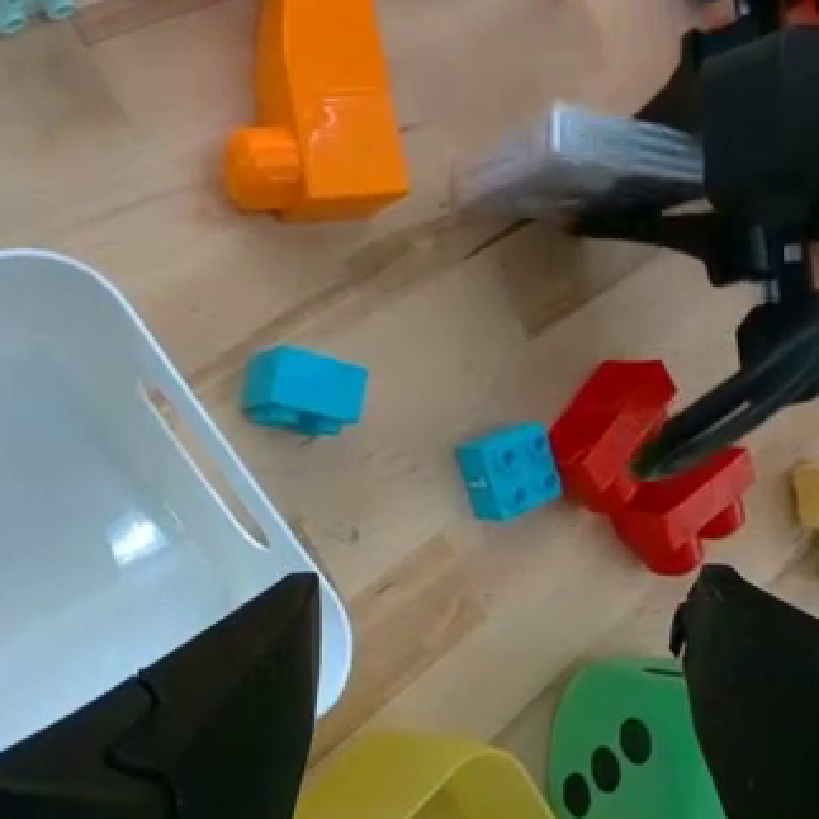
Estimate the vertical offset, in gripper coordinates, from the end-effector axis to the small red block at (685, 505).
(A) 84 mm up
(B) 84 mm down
(B) 84 mm down
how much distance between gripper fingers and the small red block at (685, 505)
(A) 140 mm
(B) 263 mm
(B) 263 mm
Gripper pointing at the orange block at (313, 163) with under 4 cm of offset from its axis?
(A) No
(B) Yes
(A) No
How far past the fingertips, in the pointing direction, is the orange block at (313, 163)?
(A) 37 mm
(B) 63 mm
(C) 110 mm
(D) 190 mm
(D) 190 mm
